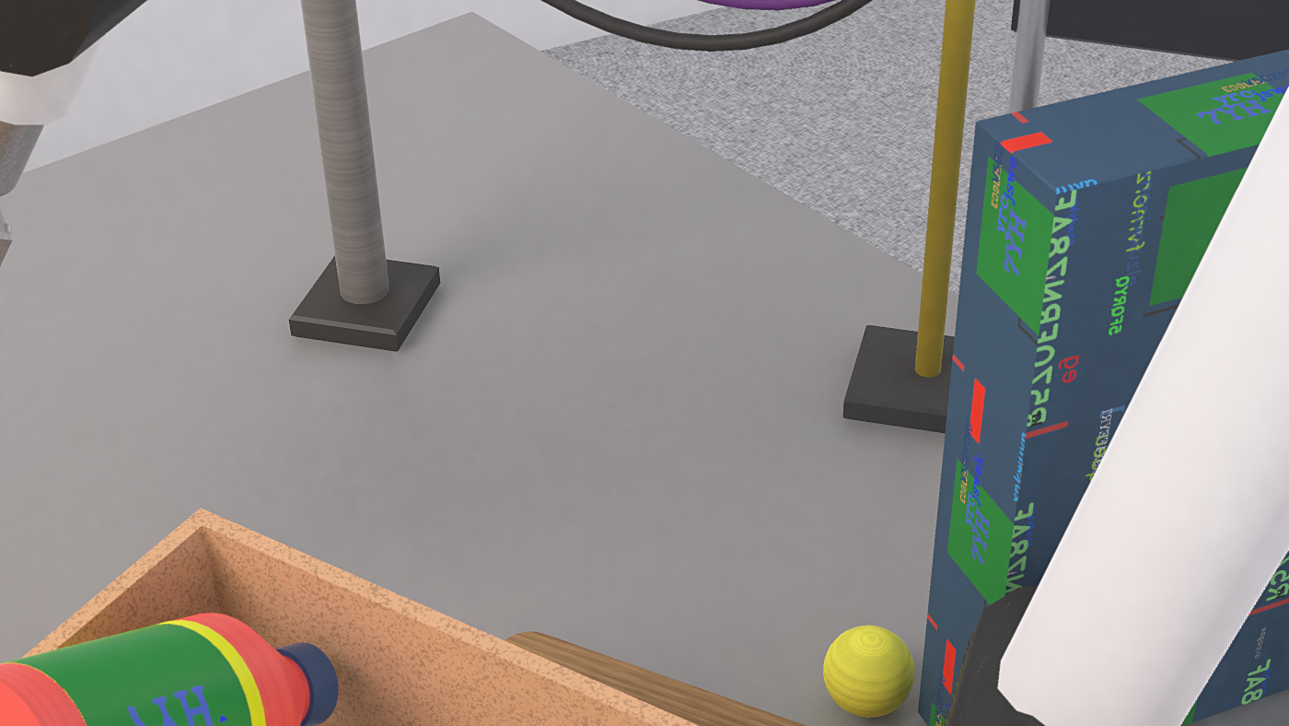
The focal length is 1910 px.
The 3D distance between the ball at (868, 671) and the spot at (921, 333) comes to 242 millimetres.
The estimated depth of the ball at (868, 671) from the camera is 817 millimetres.
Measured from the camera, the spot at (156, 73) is 3035 millimetres away.
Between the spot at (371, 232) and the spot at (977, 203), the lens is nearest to the spot at (977, 203).
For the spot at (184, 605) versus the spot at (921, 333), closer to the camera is the spot at (184, 605).
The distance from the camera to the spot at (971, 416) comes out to 721 millimetres.
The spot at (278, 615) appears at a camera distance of 696 millimetres.
